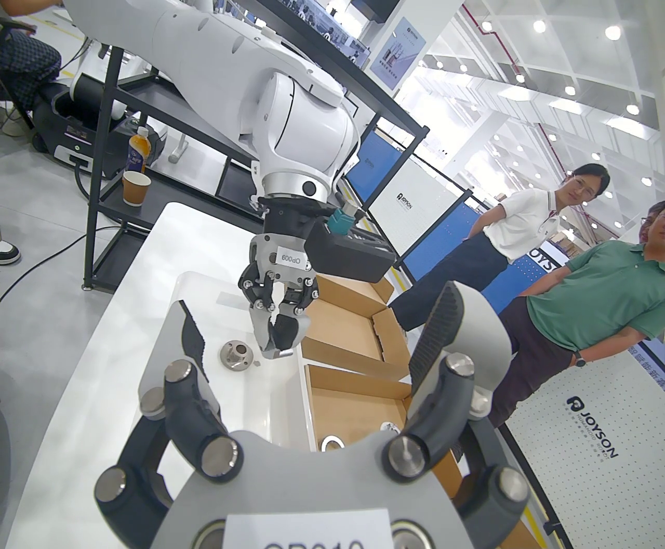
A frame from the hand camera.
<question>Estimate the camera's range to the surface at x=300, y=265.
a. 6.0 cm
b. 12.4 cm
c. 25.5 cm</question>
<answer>c. 25.5 cm</answer>
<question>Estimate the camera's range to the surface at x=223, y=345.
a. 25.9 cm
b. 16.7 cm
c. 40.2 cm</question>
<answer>c. 40.2 cm</answer>
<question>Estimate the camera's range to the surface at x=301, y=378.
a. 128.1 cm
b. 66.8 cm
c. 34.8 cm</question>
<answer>c. 34.8 cm</answer>
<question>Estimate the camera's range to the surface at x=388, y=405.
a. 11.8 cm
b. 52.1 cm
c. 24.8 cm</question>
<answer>b. 52.1 cm</answer>
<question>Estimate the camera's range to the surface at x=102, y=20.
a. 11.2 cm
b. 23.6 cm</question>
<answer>b. 23.6 cm</answer>
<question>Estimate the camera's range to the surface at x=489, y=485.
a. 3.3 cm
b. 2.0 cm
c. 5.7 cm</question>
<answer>c. 5.7 cm</answer>
